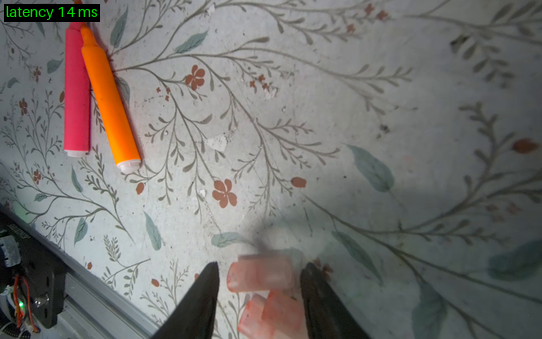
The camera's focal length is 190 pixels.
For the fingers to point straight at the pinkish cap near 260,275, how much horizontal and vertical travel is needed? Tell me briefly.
Adjust 0.000 m right and 0.010 m down.
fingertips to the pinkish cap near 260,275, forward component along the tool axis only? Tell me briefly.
Something like 0.006 m.
